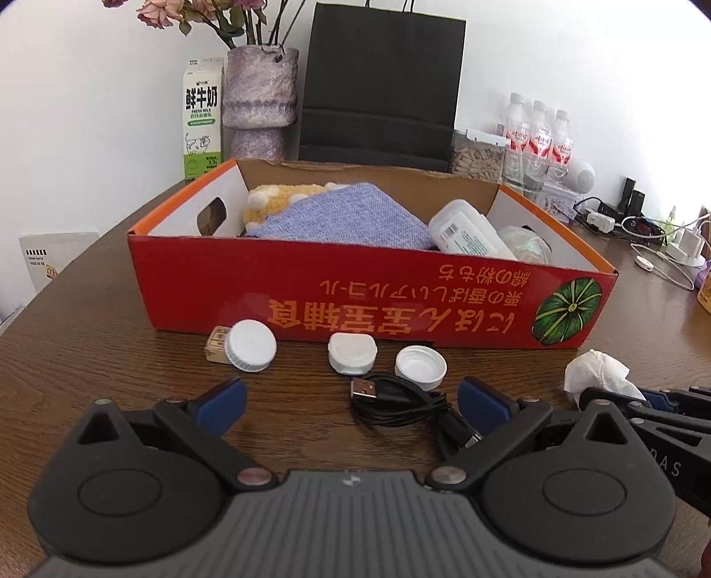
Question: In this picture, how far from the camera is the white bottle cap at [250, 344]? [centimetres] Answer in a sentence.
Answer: The camera is separated from the white bottle cap at [250, 344] by 17.8 centimetres.

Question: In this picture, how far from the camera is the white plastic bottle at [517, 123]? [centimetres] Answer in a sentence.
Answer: The camera is separated from the white plastic bottle at [517, 123] by 53.9 centimetres.

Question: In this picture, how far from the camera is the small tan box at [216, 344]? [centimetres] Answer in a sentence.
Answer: The camera is separated from the small tan box at [216, 344] by 18.1 centimetres.

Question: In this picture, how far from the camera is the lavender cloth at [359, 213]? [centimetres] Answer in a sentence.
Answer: The camera is separated from the lavender cloth at [359, 213] by 26.9 centimetres.

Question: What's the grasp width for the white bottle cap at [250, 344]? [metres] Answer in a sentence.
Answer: The physical width of the white bottle cap at [250, 344] comes out to 0.029 metres.

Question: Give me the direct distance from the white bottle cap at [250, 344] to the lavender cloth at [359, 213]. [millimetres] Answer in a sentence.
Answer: The estimated distance from the lavender cloth at [359, 213] to the white bottle cap at [250, 344] is 146 millimetres.

